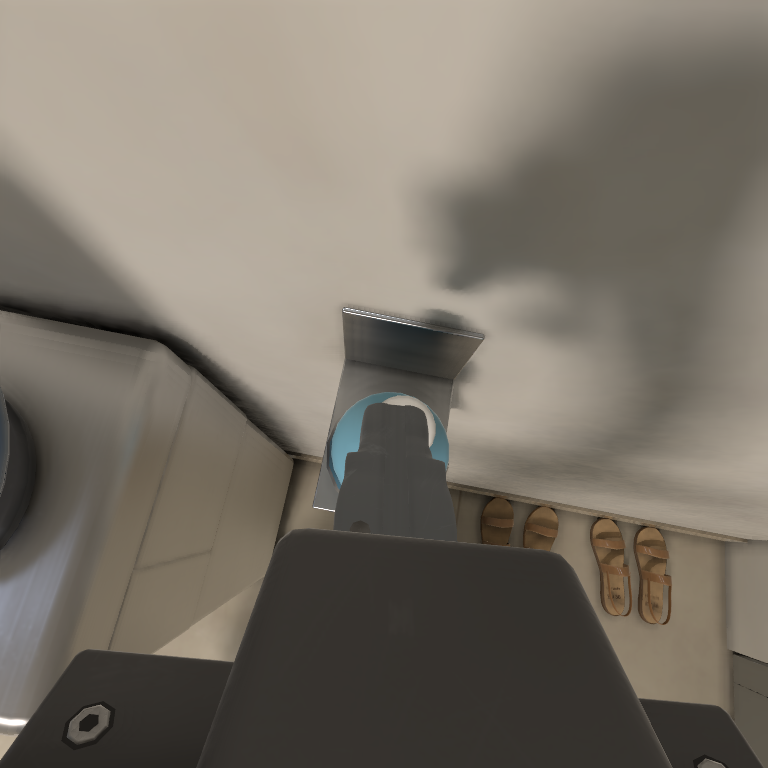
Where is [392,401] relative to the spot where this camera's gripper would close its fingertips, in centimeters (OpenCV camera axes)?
(0.1, -0.7, 5.5)

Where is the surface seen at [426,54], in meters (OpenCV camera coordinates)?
(0.013, -0.098, 0.139)

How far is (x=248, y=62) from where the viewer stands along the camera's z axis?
152 millimetres

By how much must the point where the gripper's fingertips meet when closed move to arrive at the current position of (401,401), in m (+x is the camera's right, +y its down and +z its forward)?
(0.005, -0.007, 0.055)

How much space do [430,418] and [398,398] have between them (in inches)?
0.71

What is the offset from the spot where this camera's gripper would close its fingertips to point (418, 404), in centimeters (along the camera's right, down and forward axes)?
(1.3, -0.5, 5.6)

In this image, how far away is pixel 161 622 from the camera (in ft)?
1.807

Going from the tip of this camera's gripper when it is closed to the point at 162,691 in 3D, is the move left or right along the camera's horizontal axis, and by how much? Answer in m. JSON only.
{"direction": "left", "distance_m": 0.029}

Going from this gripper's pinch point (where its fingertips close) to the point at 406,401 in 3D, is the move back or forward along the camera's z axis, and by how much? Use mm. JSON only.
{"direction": "forward", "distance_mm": 56}

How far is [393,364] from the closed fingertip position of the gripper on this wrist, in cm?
23.6

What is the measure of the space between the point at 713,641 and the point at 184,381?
5.169 ft

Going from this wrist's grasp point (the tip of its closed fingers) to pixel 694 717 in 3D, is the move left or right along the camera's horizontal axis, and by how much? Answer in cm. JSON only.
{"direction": "right", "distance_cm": 3.4}

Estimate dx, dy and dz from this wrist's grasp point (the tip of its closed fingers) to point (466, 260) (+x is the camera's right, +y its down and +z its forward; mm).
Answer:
(39, -78, 70)

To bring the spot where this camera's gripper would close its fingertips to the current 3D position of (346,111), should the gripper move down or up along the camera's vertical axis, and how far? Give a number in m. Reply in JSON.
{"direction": "up", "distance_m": 0.111}

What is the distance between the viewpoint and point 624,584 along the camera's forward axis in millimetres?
1331

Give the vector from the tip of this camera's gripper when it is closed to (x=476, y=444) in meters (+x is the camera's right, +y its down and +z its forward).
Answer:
(0.137, 0.077, 0.537)

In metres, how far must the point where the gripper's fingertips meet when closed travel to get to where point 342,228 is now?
0.115

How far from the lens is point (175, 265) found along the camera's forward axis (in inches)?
12.05

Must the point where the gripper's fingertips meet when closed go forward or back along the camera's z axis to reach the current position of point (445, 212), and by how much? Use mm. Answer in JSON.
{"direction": "forward", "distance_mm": 38}

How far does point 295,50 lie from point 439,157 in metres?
0.060
